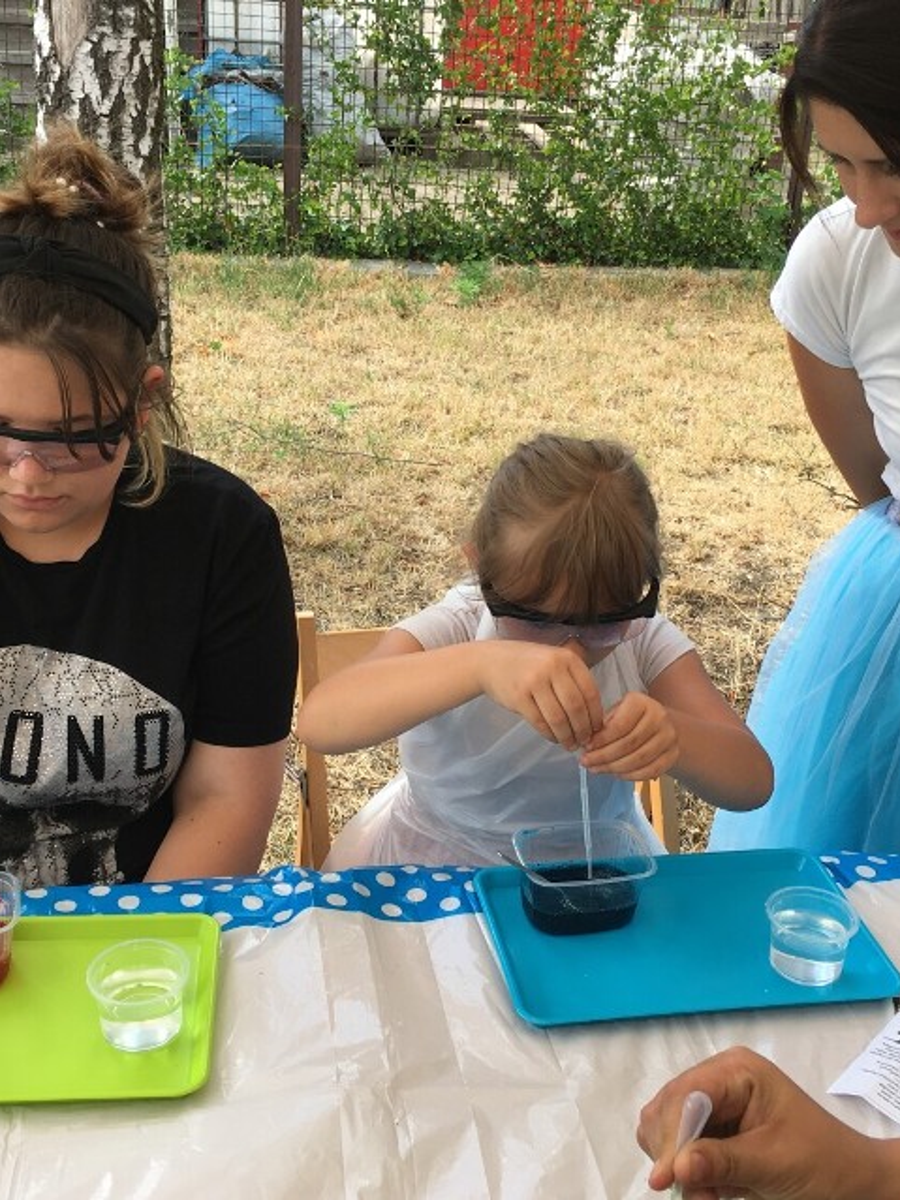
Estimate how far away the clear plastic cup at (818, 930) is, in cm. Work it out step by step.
Edges: (812, 886), (812, 987)
Physical span ≈ 10.3 cm
Apparent span = 987 - 886 = 101 px
Focal length ≈ 1370 px
Depth = focal length × physical span / apparent span = 1370 × 10.3 / 101 = 139.7 cm
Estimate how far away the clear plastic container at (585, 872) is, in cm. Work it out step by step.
Edges: (515, 862), (656, 863)
Physical span ≈ 15.2 cm
Apparent span = √((656 - 515)² + (863 - 862)²) = 141 px
Depth = focal length × physical span / apparent span = 1370 × 15.2 / 141 = 147.7 cm
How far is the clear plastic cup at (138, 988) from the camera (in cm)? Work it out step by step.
Edges: (139, 938), (139, 1053)
Physical span ≈ 10.5 cm
Apparent span = 1053 - 938 = 115 px
Depth = focal length × physical span / apparent span = 1370 × 10.5 / 115 = 125.1 cm
